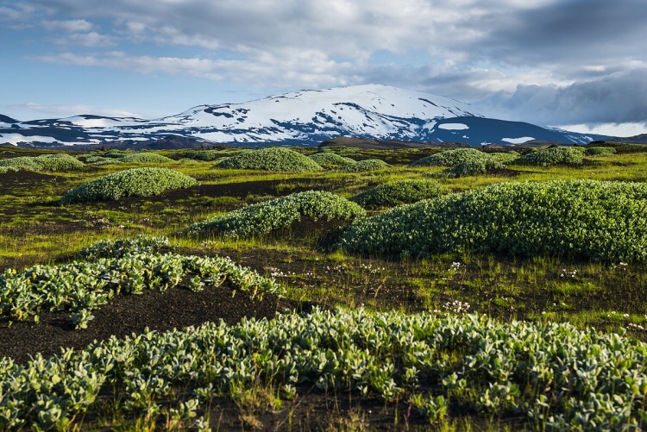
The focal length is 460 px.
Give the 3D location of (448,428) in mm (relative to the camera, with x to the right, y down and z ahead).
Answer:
(1210, 2060, 4492)

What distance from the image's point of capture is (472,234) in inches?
590

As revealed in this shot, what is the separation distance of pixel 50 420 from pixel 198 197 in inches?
1073

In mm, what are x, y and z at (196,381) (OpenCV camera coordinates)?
(-1560, 2030, 5672)

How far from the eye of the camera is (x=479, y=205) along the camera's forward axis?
1650cm

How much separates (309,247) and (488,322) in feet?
35.2

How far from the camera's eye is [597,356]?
214 inches

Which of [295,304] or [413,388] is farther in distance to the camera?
[295,304]

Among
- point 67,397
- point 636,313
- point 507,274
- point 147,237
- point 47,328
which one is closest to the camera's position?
point 67,397

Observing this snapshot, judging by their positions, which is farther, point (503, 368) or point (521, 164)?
point (521, 164)

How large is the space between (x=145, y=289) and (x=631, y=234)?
13.4 meters

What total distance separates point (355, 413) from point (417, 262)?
9.70 meters

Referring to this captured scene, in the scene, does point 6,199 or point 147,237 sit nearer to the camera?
point 147,237

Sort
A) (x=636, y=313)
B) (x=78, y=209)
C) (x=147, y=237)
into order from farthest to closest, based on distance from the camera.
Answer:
1. (x=78, y=209)
2. (x=147, y=237)
3. (x=636, y=313)

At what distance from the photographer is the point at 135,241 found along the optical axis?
14750 mm

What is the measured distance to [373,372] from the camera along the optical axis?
544cm

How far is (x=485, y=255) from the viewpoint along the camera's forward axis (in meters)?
14.3

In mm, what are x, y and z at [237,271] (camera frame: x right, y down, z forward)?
(-1995, 1283, 10758)

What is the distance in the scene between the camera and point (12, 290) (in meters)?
8.27

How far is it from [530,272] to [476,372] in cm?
812

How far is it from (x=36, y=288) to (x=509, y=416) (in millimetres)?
8360

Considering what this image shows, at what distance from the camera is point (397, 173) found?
41375mm

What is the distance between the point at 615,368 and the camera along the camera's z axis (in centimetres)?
516
